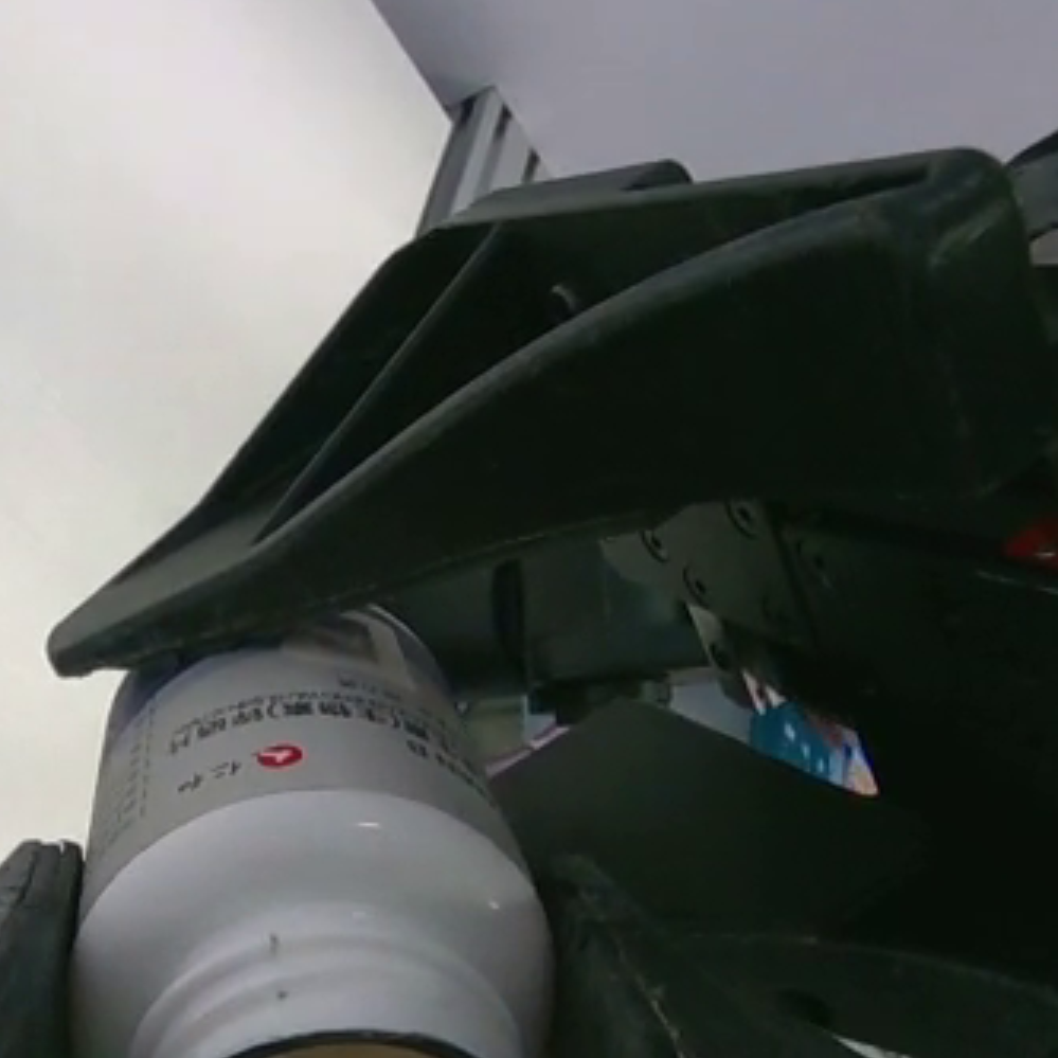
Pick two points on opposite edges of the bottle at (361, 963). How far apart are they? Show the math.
True size ≈ 4.5 cm
Opposite edges: (76, 1048), (543, 910)
Apparent size = √((543 - 76)² + (1048 - 910)²) = 487 px
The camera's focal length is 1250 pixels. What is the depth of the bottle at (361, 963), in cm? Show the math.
Depth = focal length × true size / apparent size = 1250 × 4.5 / 487 = 11.6 cm
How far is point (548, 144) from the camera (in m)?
0.662
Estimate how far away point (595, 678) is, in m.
0.426
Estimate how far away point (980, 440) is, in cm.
9.0
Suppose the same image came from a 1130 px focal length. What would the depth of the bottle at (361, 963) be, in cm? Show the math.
Depth = focal length × true size / apparent size = 1130 × 4.5 / 487 = 10.4 cm
